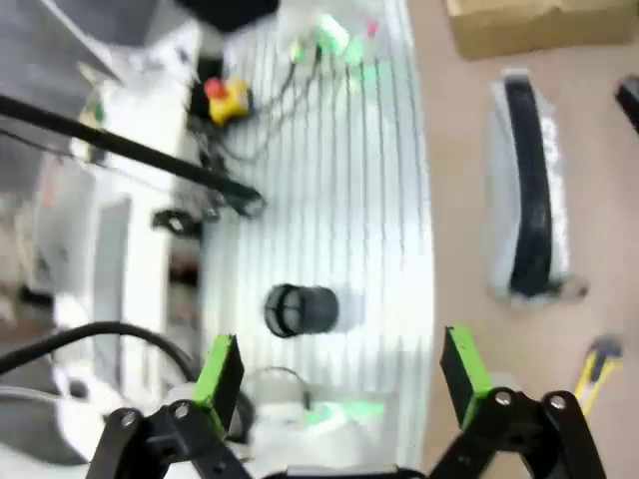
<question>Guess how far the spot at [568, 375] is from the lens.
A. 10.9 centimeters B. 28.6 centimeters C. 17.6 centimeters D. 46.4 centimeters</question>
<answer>B. 28.6 centimeters</answer>
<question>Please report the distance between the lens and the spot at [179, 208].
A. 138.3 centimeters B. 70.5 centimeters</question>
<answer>B. 70.5 centimeters</answer>
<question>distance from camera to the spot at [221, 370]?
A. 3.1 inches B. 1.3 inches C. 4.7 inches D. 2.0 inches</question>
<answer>C. 4.7 inches</answer>
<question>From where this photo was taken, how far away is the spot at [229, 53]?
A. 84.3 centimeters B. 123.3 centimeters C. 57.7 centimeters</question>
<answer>A. 84.3 centimeters</answer>
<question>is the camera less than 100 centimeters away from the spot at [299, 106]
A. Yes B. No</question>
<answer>A. Yes</answer>
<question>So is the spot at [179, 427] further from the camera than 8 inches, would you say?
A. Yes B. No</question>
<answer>B. No</answer>
